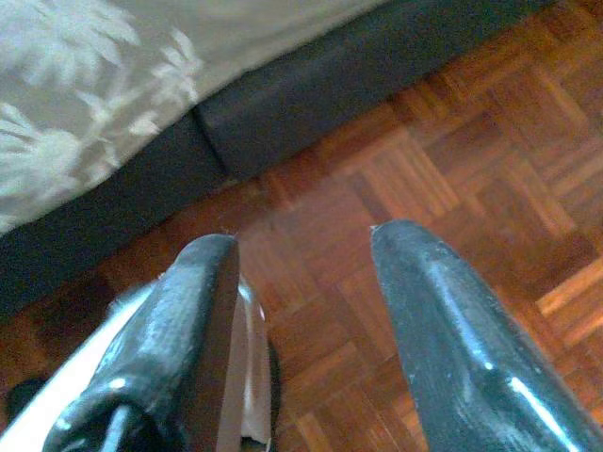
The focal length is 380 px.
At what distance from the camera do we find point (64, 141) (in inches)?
11.50

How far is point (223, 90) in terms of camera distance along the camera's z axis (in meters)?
0.374

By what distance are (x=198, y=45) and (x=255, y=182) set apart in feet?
1.191

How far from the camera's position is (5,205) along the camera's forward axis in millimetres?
315

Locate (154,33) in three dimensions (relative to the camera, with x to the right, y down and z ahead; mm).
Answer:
(-103, -134, 268)

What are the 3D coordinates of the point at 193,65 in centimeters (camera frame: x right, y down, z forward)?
(-8.8, -13.0, 31.3)

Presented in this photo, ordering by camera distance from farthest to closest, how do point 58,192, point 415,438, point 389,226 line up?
point 415,438
point 58,192
point 389,226

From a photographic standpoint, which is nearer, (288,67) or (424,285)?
(424,285)

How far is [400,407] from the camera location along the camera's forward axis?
57.7cm

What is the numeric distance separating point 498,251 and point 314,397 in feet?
1.257

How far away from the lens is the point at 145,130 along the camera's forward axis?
0.349 metres

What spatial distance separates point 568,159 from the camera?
655 mm

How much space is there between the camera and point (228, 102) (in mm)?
386

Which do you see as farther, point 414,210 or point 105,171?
point 414,210

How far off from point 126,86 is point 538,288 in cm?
65.2

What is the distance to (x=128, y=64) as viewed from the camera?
27.8cm

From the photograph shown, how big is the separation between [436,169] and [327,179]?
0.622ft
